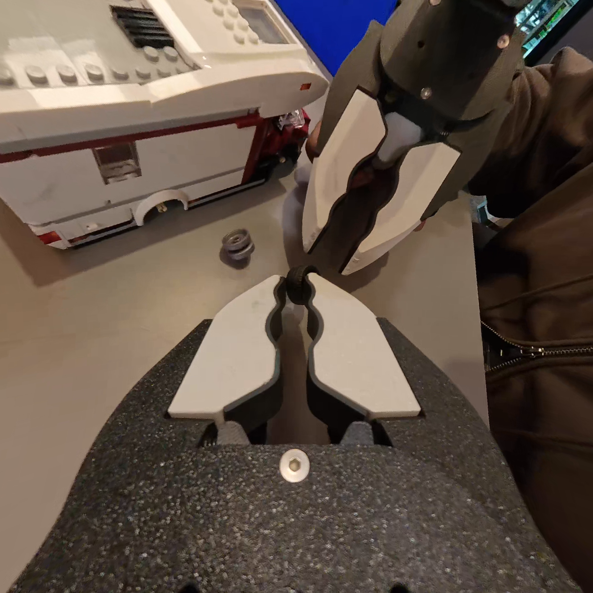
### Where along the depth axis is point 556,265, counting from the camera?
around 246 millimetres

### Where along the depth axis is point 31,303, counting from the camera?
around 117 millimetres

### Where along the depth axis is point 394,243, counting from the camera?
around 154 millimetres

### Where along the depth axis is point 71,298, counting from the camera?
around 123 millimetres

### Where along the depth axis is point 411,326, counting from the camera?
around 211 millimetres

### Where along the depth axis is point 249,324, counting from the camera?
around 91 millimetres

